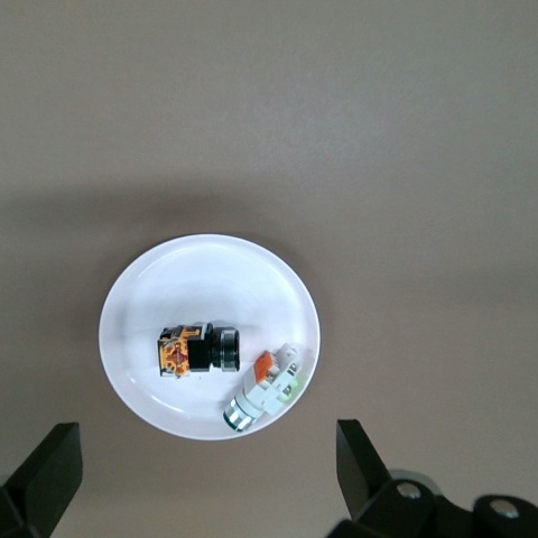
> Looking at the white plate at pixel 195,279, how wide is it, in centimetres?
The white plate at pixel 195,279: about 18.4 cm.
